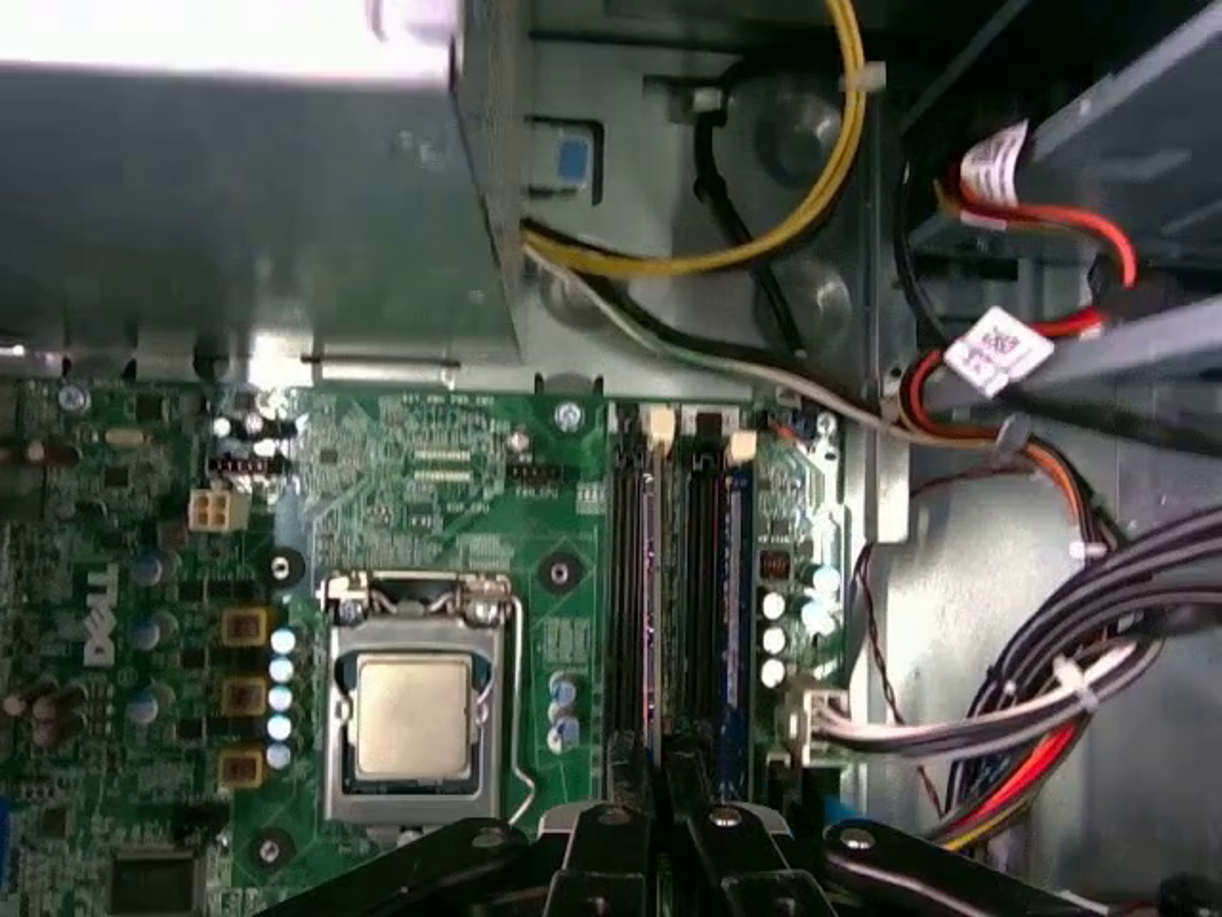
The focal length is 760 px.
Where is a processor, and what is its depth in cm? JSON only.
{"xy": [413, 719], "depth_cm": 19.9}
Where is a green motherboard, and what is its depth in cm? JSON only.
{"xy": [440, 459], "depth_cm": 20.9}
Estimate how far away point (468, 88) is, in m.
0.08
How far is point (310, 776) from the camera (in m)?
0.20
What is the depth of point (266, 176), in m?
0.09
